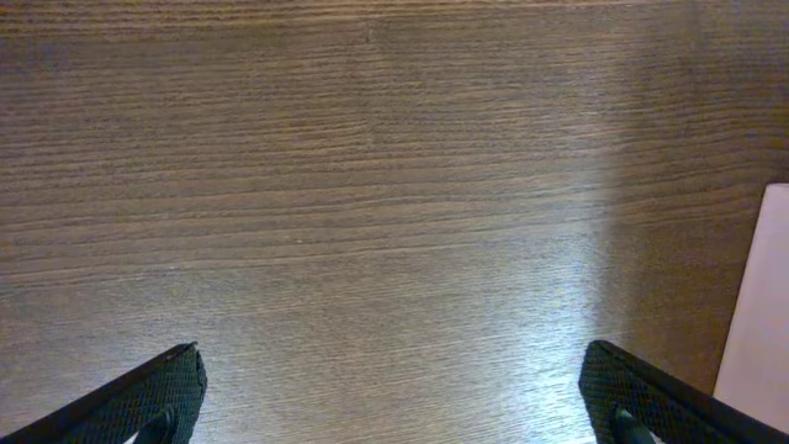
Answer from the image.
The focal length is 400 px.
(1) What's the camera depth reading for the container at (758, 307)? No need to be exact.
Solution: 21 cm.
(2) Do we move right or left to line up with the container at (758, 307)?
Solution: Right.
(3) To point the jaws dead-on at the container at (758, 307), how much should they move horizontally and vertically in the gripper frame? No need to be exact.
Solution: Right 19 cm and down 6 cm.
